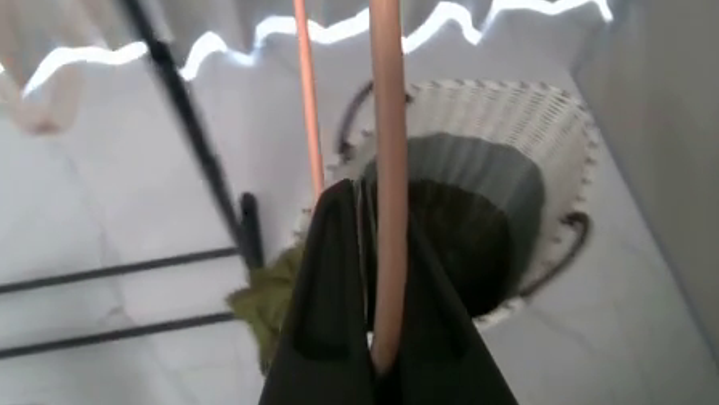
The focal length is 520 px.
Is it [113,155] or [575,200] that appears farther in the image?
[113,155]

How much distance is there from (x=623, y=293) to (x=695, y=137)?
34.7cm

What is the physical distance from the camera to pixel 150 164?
1.24m

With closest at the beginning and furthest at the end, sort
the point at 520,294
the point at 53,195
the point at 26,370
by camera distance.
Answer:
the point at 520,294 < the point at 26,370 < the point at 53,195

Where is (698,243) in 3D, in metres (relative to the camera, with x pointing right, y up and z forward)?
(0.684, -0.084, 1.108)

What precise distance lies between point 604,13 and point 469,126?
32.08 inches

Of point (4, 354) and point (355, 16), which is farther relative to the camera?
point (355, 16)

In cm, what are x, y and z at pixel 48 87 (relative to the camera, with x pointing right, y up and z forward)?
(-82.3, 30.5, 131.0)

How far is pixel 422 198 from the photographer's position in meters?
1.10

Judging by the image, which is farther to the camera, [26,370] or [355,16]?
[355,16]

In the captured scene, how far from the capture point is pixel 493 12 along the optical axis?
1.42m

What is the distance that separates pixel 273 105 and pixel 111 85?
0.44 metres

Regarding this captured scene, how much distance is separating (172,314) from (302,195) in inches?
15.49

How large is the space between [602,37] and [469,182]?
56.9 centimetres

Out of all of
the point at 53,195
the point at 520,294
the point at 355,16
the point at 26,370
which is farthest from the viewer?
the point at 355,16

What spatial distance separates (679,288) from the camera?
1170 millimetres

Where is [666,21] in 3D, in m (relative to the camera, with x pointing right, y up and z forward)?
(0.625, 0.369, 1.122)

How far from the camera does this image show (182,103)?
51.6cm

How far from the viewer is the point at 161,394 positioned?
1.02 meters

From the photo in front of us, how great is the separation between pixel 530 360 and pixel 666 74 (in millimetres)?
655

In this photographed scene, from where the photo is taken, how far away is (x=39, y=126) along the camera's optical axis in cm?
125.6

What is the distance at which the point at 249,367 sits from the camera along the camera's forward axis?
1.05m

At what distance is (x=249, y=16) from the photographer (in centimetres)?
126.2
